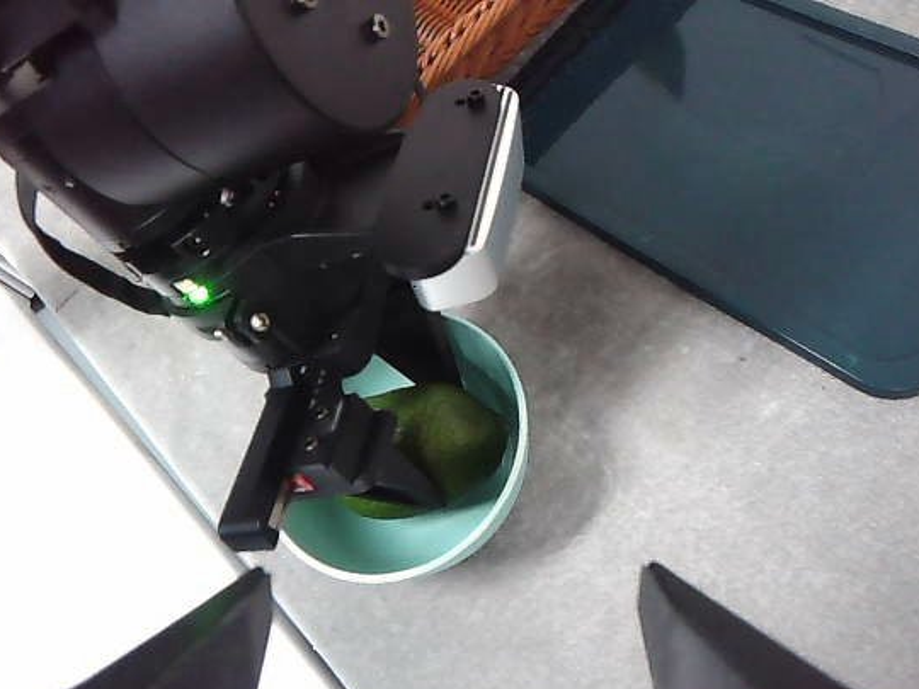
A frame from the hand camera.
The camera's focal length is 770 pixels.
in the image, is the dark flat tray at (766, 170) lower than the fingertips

No

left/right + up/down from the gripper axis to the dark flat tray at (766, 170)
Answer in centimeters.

Right 14.8 cm / up 4.4 cm

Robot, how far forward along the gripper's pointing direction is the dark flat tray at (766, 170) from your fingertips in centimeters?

About 27.6 cm

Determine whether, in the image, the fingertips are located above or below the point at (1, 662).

Above

